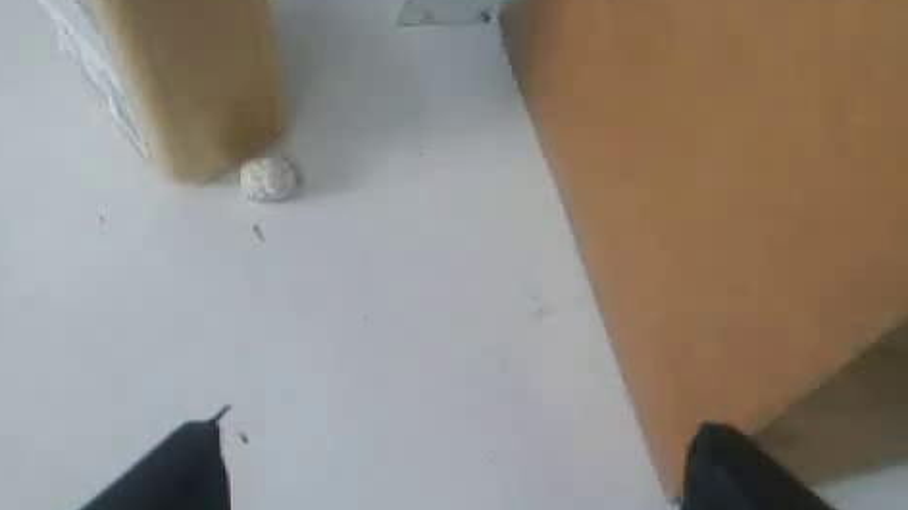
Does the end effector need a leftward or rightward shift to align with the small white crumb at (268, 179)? left
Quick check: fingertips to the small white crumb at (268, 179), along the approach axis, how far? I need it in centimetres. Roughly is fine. 22
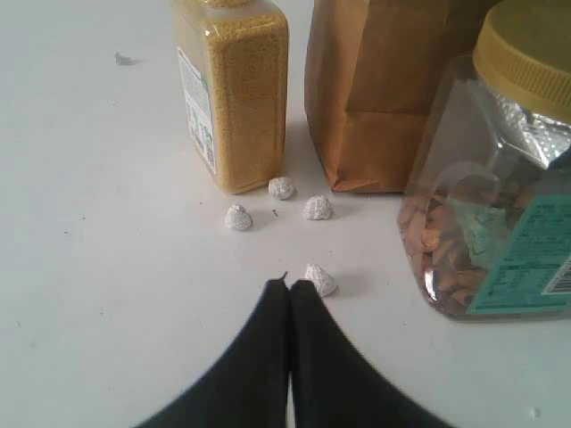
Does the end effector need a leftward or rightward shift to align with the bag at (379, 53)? right
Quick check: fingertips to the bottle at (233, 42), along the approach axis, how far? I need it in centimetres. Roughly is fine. 16
